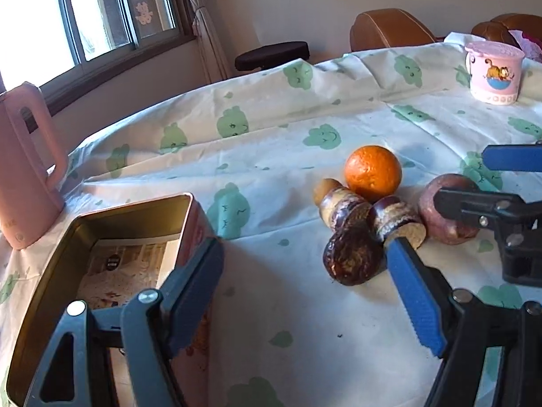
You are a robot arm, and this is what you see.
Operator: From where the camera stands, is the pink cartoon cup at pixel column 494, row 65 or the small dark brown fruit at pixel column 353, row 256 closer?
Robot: The small dark brown fruit, it seems.
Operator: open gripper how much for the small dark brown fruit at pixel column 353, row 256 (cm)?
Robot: 3.4 cm or so.
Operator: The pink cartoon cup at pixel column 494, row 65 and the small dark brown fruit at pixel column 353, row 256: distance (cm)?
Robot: Roughly 34.7 cm in a straight line.
